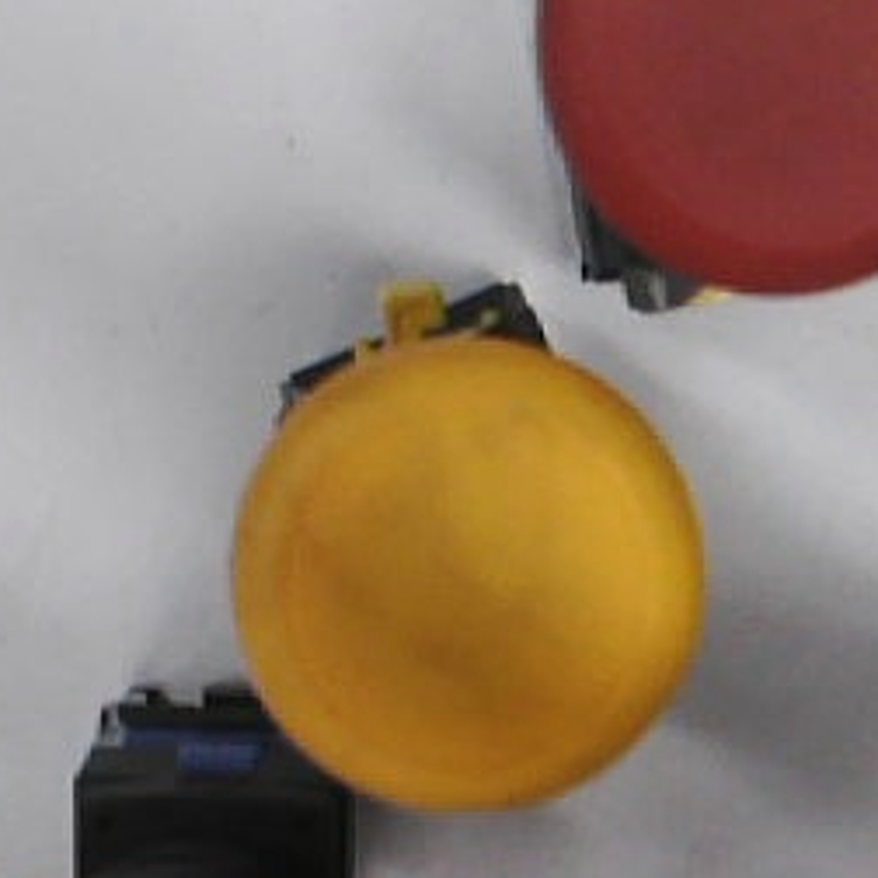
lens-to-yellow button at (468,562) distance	13.5 cm
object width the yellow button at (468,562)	3.8 cm
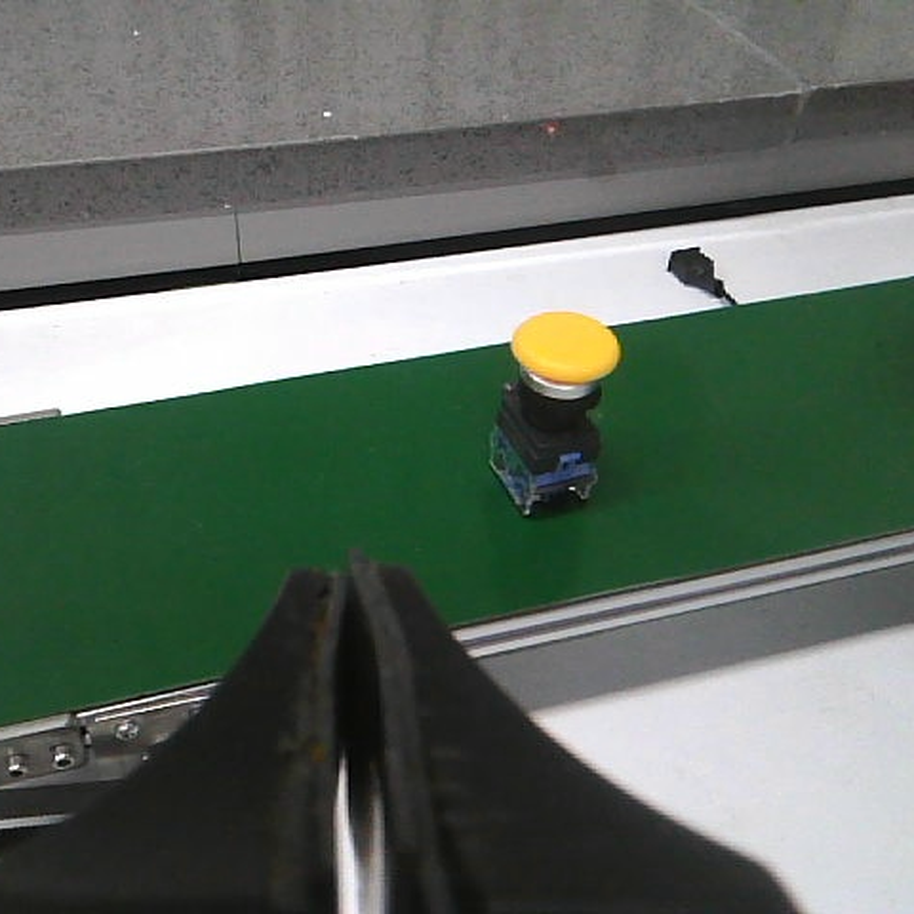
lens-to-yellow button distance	32.9 cm
